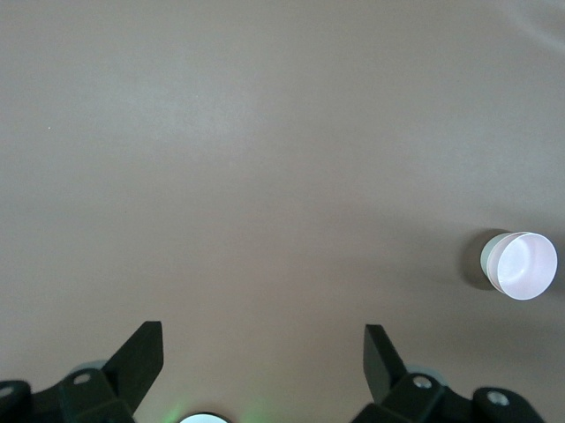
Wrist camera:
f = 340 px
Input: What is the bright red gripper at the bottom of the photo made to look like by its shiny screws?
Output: The gripper parts at the bottom are black, not bright red.
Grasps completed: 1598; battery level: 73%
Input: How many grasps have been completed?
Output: 1598 grasps have been completed.
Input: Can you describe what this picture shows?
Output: A plain greyish surface with a small pale round cup or bowl on the right, two black gripper parts at the bottom, and a bit of a pale rounded object at the lower edge between them.
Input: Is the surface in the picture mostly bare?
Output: Yes, mostly bare.
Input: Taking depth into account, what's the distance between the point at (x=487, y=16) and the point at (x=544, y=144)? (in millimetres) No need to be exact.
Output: 249
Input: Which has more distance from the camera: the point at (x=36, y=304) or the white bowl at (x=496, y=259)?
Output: point at (x=36, y=304)
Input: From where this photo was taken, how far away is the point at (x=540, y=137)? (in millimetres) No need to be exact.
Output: 615
